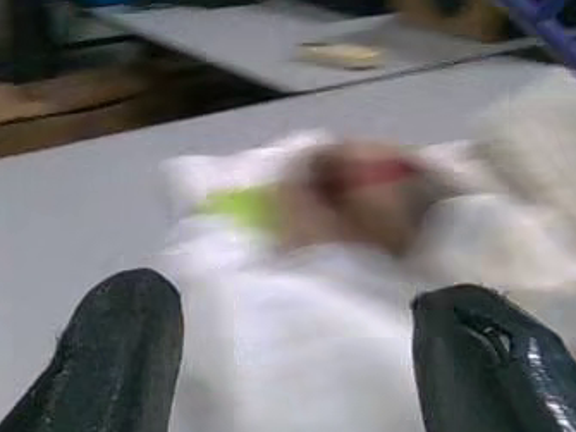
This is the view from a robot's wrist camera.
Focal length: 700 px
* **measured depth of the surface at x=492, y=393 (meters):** 0.073
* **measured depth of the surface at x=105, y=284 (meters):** 0.092
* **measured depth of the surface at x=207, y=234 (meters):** 0.444
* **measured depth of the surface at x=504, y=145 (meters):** 0.527
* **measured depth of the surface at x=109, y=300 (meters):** 0.086
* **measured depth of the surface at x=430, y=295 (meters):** 0.095
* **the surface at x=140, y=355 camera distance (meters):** 0.074
